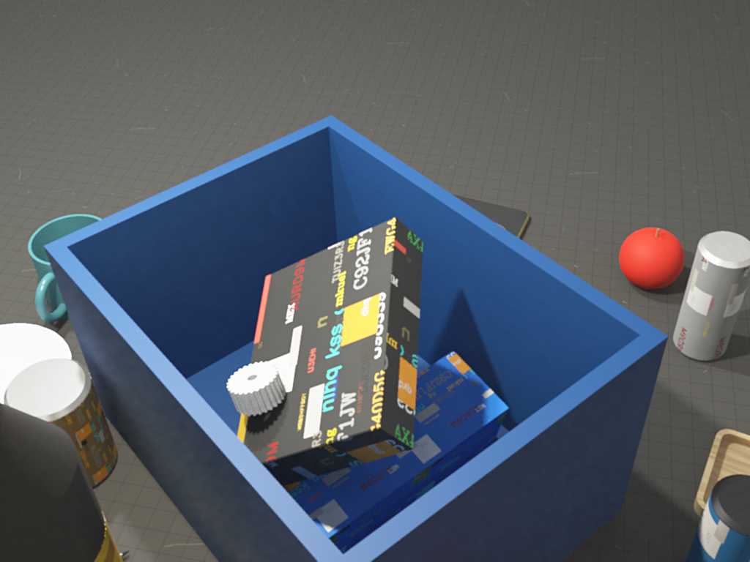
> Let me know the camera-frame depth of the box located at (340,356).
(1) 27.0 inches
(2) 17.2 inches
1
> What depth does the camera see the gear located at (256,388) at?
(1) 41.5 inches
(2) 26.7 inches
2
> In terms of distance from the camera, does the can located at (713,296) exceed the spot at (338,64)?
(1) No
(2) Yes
1
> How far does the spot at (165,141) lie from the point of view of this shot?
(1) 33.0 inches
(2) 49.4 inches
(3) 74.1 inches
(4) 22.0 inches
2
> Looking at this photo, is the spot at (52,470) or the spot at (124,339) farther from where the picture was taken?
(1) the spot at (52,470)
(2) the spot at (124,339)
2
